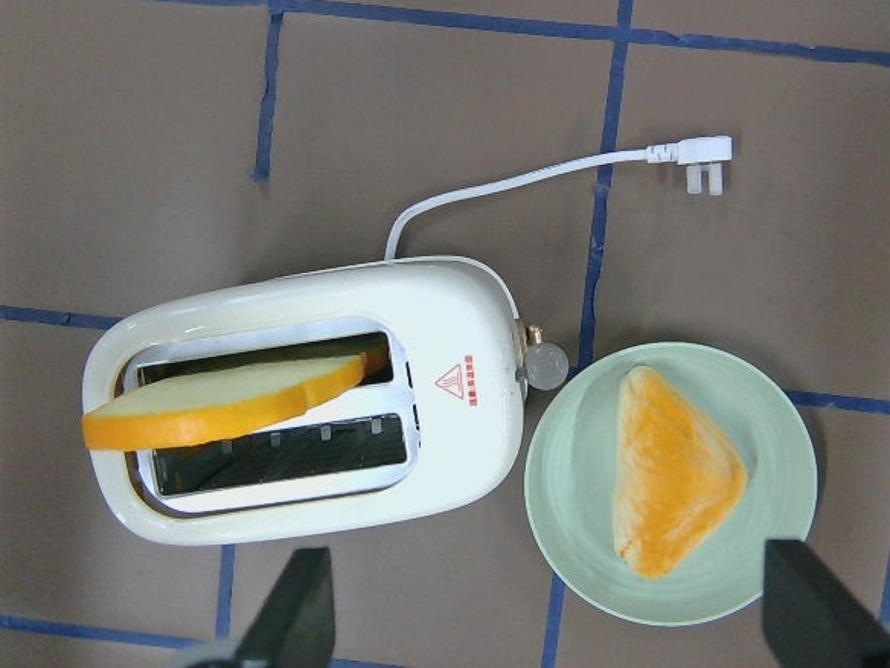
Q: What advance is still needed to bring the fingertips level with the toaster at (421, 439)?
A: Looks like 18.8 centimetres.
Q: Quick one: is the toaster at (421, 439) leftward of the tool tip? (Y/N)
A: Y
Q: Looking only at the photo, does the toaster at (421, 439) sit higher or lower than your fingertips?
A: The toaster at (421, 439) is higher in the photo.
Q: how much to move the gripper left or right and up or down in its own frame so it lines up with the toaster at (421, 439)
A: Shift 4.7 centimetres left and 3.1 centimetres down.
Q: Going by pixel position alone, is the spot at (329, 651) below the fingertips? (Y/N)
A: Y.
